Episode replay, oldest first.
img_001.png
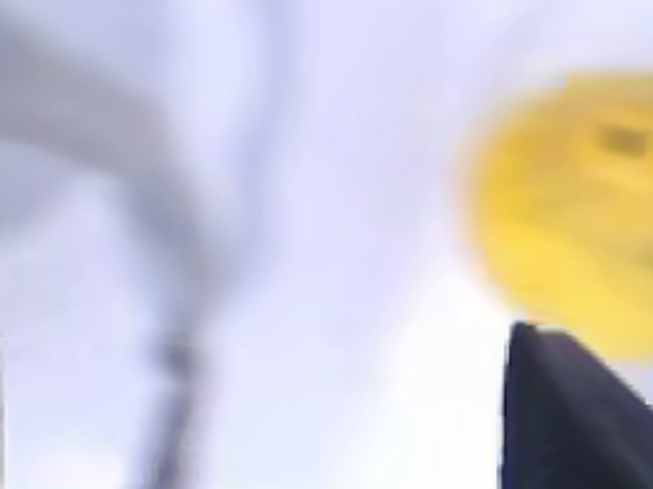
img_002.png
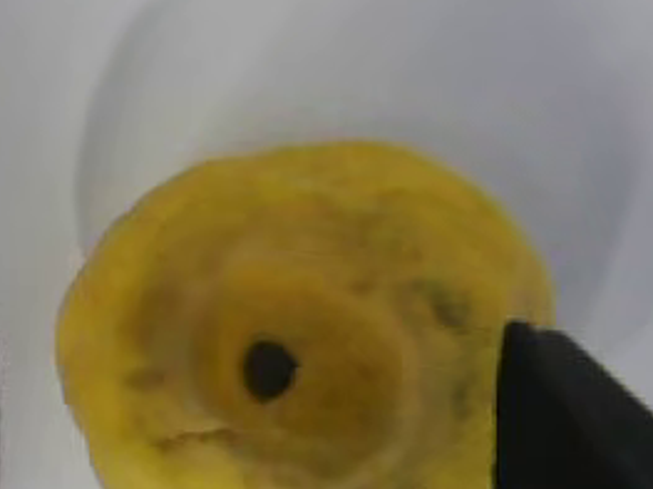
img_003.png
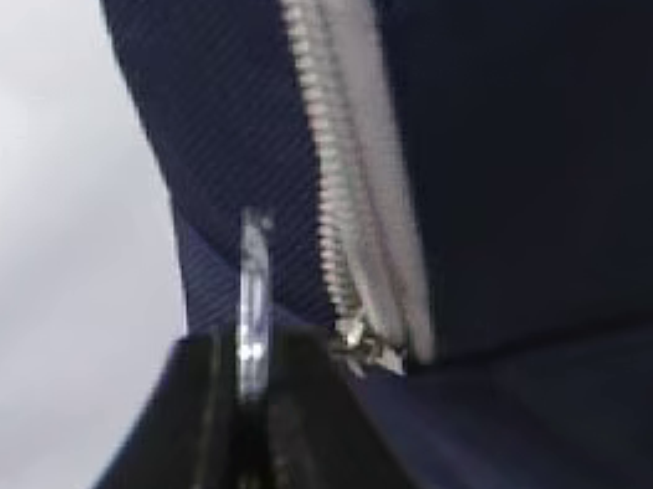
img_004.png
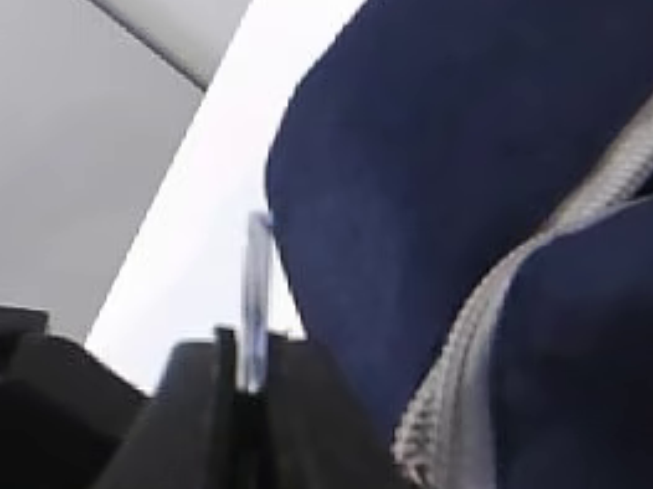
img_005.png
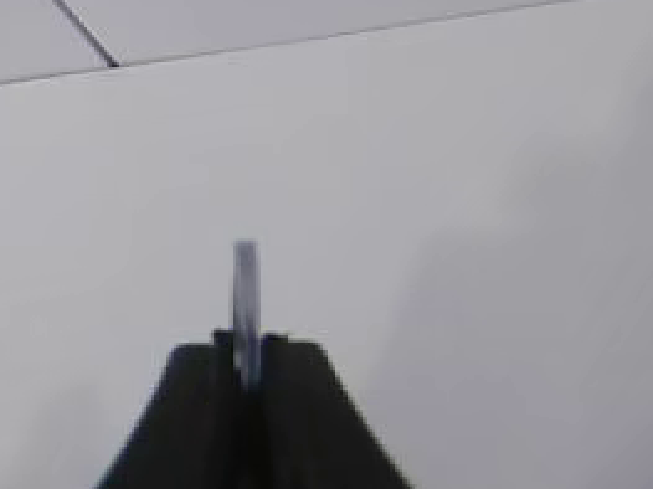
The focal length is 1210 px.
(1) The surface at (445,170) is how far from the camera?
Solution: 490 mm.
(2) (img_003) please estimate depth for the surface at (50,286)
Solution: 351 mm.
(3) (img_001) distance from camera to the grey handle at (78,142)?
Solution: 363 mm.
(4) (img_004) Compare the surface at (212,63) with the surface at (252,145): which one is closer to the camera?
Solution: The surface at (252,145).
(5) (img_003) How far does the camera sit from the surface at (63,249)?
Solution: 363 mm.
